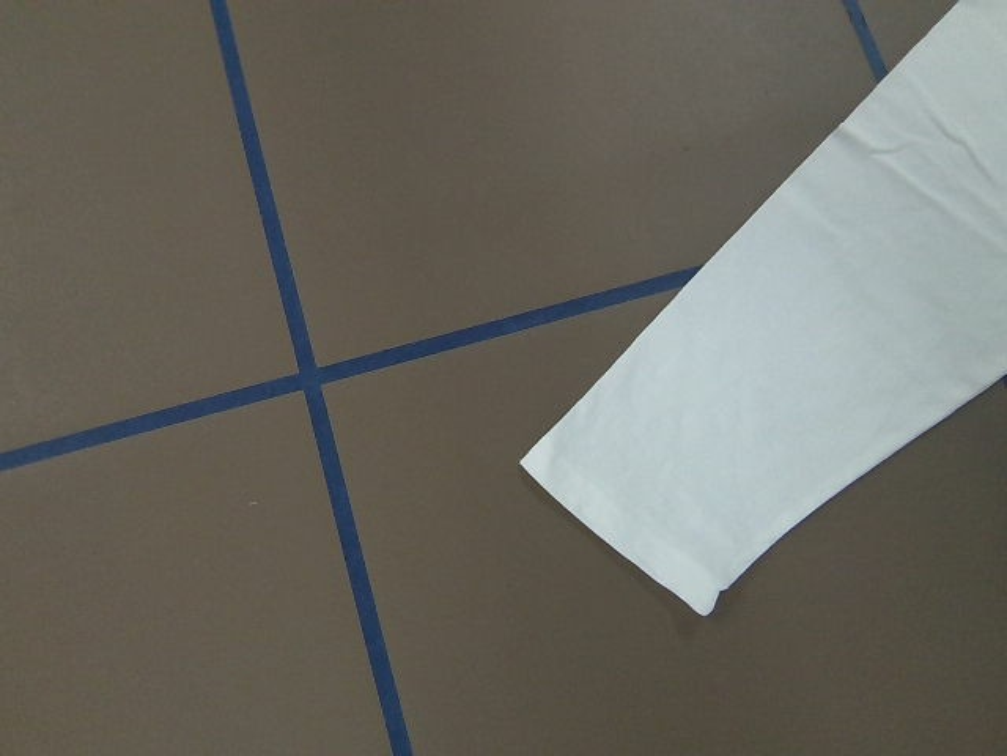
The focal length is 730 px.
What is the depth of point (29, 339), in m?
0.41
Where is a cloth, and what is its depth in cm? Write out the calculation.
Location: (844, 323)
Edge pixels: (749, 219), (949, 412)
Size in pixels = √((949 − 749)² + (412 − 219)²) = 278 px
Physical size ≈ 16.3 cm
Distance from the camera = focal length × physical size / size in pixels = 730 × 16.3 / 278 = 42.8 cm
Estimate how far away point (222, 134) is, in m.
0.44
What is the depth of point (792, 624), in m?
0.40
